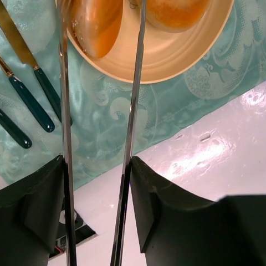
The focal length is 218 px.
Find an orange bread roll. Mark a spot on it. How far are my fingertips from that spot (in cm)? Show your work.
Where the fingertips would meet: pixel (96, 159), depth ≈ 14.9 cm
Orange bread roll: pixel (97, 25), depth ≈ 20.3 cm
Ahead = object depth - fingertip depth = 20.3 - 14.9 = 5.4 cm
Right of the fingertips ≈ -0.2 cm
Down from the fingertips ≈ -12.1 cm
Straight-line distance = sqrt(ahead^2 + right^2 + down^2) = sqrt(5.4^2 + (-0.2)^2 + (-12.1)^2) = 13.3 cm
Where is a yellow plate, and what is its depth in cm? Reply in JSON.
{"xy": [170, 58], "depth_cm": 26.7}
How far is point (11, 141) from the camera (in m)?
0.28
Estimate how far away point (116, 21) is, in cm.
21.8
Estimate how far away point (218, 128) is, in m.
0.33
